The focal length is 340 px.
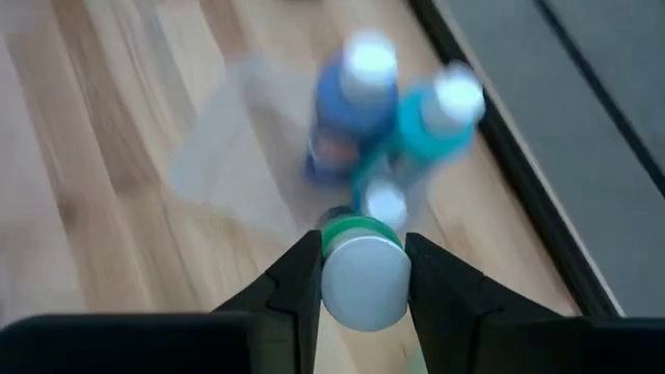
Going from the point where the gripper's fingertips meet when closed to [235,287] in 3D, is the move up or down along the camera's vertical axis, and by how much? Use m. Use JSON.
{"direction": "down", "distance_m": 0.064}

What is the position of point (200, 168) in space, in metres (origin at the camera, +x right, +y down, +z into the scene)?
(-0.119, -0.018, 0.304)

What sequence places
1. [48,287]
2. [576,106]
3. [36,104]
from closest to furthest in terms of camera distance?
[48,287]
[36,104]
[576,106]

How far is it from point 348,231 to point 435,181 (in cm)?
25.9

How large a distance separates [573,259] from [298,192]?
0.28 m

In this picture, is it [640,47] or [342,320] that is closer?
[342,320]

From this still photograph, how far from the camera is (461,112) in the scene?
176 millimetres

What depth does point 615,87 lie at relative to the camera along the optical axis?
5.220 feet

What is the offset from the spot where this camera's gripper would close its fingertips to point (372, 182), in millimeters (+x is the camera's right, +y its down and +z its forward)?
(18, -23, 136)

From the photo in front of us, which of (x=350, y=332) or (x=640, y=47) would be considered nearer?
(x=350, y=332)

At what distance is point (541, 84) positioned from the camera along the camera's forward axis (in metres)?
1.52

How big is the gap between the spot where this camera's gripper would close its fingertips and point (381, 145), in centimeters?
12.2

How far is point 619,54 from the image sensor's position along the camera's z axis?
1652 mm

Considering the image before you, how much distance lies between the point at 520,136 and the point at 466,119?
0.727 ft

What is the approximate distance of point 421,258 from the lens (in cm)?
8.6

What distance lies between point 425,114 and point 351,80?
4.8 cm

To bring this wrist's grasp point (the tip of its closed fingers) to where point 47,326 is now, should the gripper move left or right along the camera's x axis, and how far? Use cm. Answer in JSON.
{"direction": "left", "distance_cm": 4.1}

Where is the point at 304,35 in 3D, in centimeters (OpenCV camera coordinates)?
(-3.0, -16.3, 35.9)

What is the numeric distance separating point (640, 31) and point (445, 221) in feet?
7.14

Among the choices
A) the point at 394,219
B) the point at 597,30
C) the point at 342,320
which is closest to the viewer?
the point at 342,320

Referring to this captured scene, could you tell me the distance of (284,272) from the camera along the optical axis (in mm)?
76

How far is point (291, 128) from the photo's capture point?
32.9cm

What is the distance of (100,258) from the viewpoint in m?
0.27

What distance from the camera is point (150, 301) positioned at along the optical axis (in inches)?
10.64

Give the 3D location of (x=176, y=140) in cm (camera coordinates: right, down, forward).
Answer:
(-14.3, -4.4, 30.7)

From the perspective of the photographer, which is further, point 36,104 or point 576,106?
point 576,106

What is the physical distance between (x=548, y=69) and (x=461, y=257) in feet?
5.35
